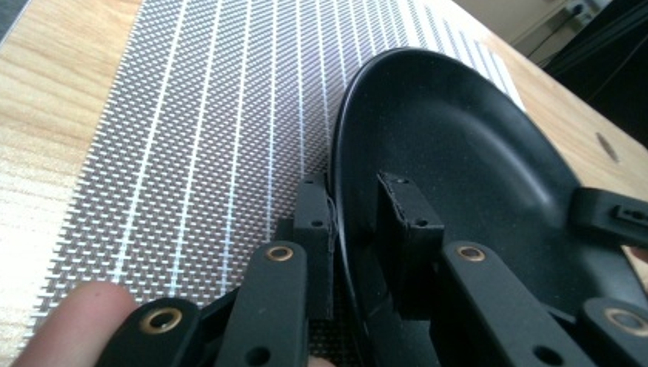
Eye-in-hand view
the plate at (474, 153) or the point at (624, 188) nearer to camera plate at (474, 153)
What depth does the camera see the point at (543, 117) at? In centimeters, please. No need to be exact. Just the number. 33
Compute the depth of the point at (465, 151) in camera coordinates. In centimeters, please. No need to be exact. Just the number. 19
